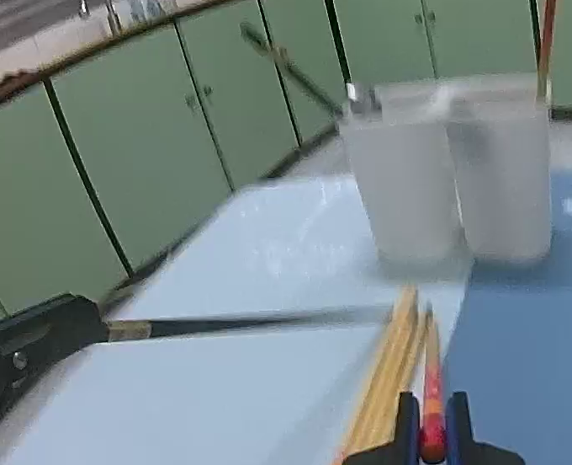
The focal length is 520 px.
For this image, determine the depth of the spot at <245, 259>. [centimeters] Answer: 49.2 centimeters
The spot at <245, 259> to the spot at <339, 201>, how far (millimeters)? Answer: 116 millimeters
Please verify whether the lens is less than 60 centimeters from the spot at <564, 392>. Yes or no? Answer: yes
